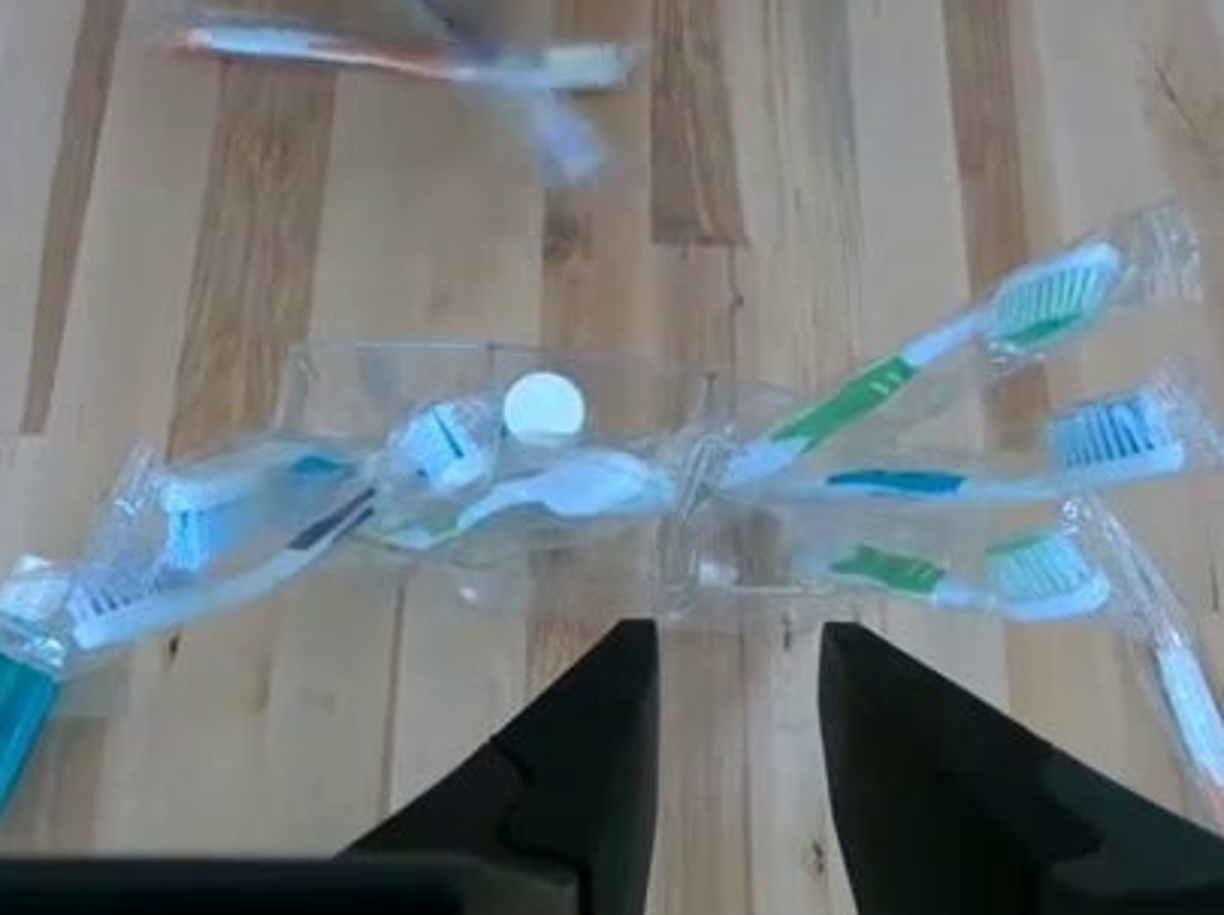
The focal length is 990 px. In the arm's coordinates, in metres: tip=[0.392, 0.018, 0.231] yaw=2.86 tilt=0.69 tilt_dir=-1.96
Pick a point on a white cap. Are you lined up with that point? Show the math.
White cap: pixel (542, 412)
Going straight down, the gripper lands at: (617, 766)
Offset right in the picture ~ -0.027 m
Offset up in the picture ~ 0.090 m
Picture right, in the arm's axes = (cos(yaw), sin(yaw)) = (cos(2.86), sin(2.86)) = (-0.961, 0.278)
Picture up, in the arm's axes = (-sin(yaw), cos(yaw)) = (-0.278, -0.961)
Move = offset right * picture right + offset up * picture up = -0.027 * (-0.961, 0.278) + 0.090 * (-0.278, -0.961) = (0.001, -0.094) m
Goal = tip + move = (0.392, 0.018) + (0.001, -0.094) = (0.393, -0.076) m
Length of the move = sqrt(0.001**2 + (-0.094)**2) = 0.094 m
Lined up (within 0.02 m)? 0.094 >= 0.02, so no
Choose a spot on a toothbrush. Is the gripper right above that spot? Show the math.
Toothbrush: pixel (1047, 581)
Going straight down, the gripper lands at: (617, 766)
Offset right in the picture ~ 0.070 m
Offset up in the picture ~ 0.025 m
Picture right, in the arm's axes = (cos(yaw), sin(yaw)) = (cos(2.86), sin(2.86)) = (-0.961, 0.278)
Picture up, in the arm's axes = (-sin(yaw), cos(yaw)) = (-0.278, -0.961)
Move = offset right * picture right + offset up * picture up = 0.070 * (-0.961, 0.278) + 0.025 * (-0.278, -0.961) = (-0.074, -0.005) m
Goal = tip + move = (0.392, 0.018) + (-0.074, -0.005) = (0.318, 0.013) m
Length of the move = sqrt((-0.074)**2 + (-0.005)**2) = 0.074 m
Lined up (within 0.02 m)? 0.074 >= 0.02, so no
